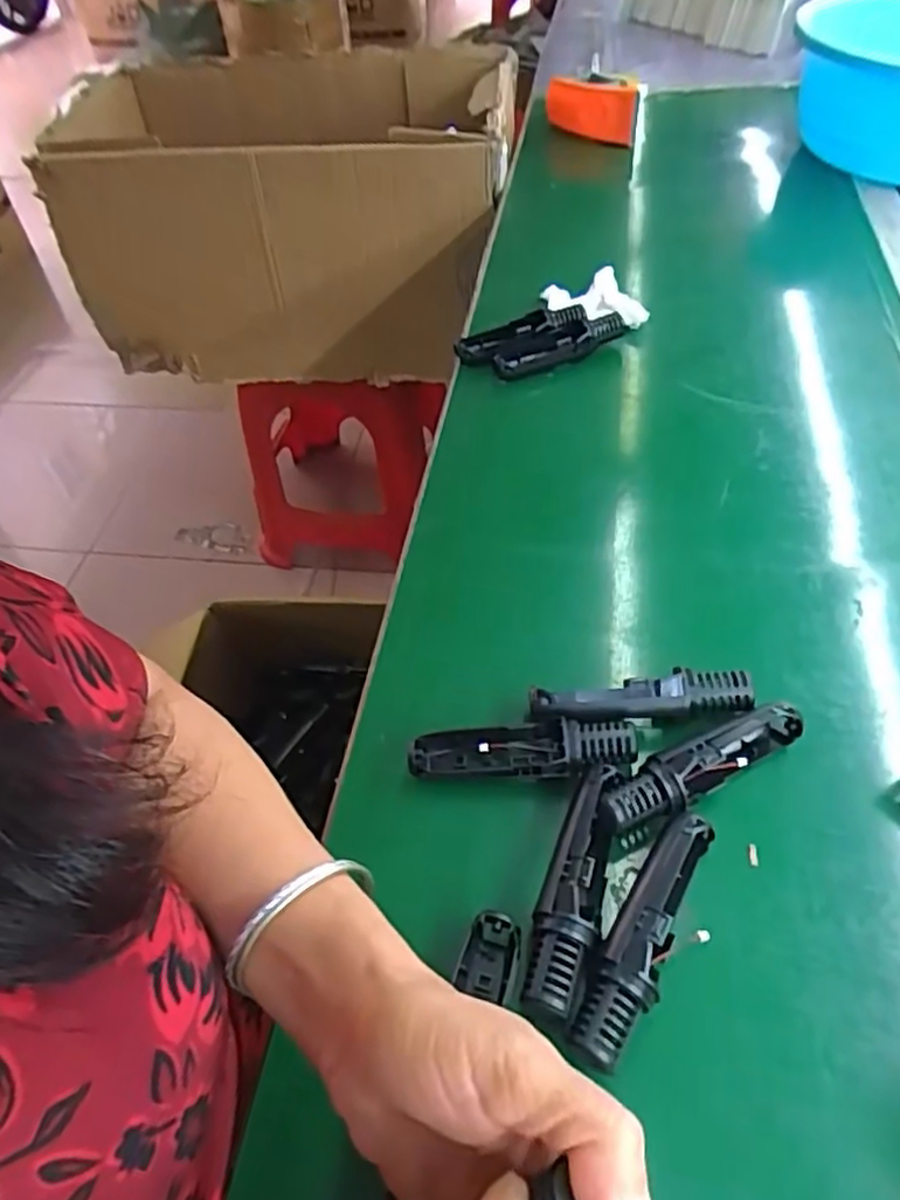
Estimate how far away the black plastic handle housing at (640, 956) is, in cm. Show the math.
Opposite edges: (691, 814), (590, 1068)
Real size: about 12.6 cm
Apparent size = sqrt((691 - 590)^2 + (1068 - 814)^2) = 273 px
Focal length: about 750 px
Depth = focal length * real size / apparent size = 750 * 12.6 / 273 = 34.6 cm
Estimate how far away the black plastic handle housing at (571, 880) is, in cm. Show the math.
Opposite edges: (592, 765), (551, 1024)
Real size: about 12.6 cm
Apparent size = sqrt((592 - 551)^2 + (1024 - 765)^2) = 262 px
Depth = focal length * real size / apparent size = 750 * 12.6 / 262 = 36.1 cm
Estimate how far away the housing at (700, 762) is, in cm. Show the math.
Opposite edges: (601, 824), (789, 705)
Real size: about 11.8 cm
Apparent size = sqrt((789 - 601)^2 + (824 - 705)^2) = 222 px
Depth = focal length * real size / apparent size = 750 * 11.8 / 222 = 39.9 cm
